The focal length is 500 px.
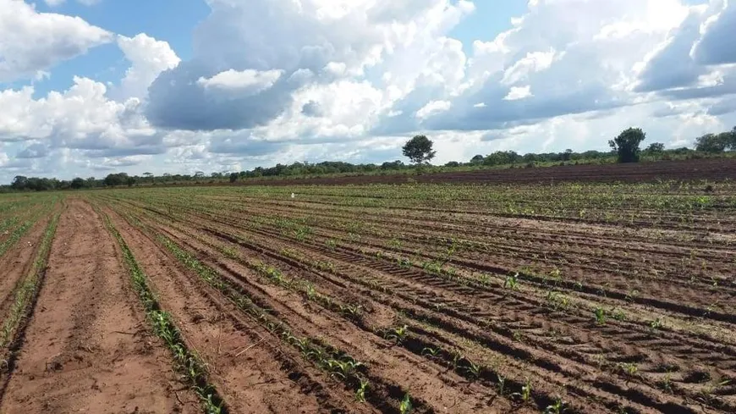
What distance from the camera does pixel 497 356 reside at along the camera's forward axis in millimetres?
5496

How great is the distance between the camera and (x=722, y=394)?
4.49 m

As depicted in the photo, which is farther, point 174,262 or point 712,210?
point 712,210

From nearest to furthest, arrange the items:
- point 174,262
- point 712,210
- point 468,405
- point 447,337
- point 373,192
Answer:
point 468,405, point 447,337, point 174,262, point 712,210, point 373,192

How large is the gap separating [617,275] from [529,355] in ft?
12.7

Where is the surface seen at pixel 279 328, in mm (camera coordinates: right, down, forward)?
(-1227, 1679, 6965)

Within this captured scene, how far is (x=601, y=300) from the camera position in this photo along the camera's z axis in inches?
283

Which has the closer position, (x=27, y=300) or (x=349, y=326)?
(x=349, y=326)

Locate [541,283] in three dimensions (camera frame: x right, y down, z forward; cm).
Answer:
(284, 125, 824)

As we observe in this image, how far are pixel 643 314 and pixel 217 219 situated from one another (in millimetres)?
18129

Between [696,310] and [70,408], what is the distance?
7.56 m

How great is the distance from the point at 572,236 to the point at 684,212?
499cm

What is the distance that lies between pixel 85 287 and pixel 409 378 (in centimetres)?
809

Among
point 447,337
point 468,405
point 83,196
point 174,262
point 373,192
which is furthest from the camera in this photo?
point 83,196

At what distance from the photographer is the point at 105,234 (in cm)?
1903

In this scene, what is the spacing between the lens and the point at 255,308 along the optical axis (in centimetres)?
791

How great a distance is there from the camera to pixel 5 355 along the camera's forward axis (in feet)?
22.1

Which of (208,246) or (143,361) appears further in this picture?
(208,246)

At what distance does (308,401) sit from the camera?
495 centimetres

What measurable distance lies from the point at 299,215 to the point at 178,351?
14.9m

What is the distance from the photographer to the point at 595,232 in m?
12.5

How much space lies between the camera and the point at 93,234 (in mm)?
19312

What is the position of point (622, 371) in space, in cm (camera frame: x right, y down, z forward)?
(253, 163, 500)
